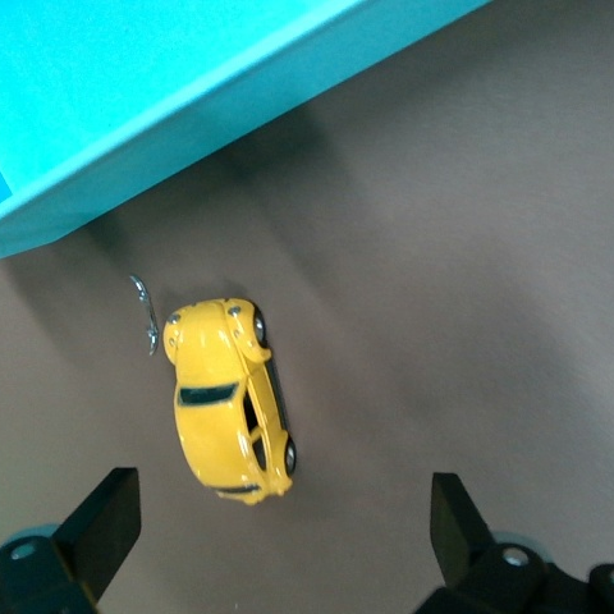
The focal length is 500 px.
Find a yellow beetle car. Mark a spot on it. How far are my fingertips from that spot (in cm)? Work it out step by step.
Where the fingertips would meet: pixel (286, 499), depth ≈ 16.4 cm
Yellow beetle car: pixel (229, 408), depth ≈ 22.1 cm
Forward = object depth − fingertip depth = 22.1 − 16.4 = 5.7 cm
Right of the fingertips ≈ -2.9 cm
Down from the fingertips ≈ -1.9 cm
Total distance = √(forward² + right² + down²) = √(5.7² + (-2.9)² + (-1.9)²) = 6.7 cm
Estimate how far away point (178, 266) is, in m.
0.246
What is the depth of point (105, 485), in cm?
13.5
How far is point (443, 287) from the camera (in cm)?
22.1
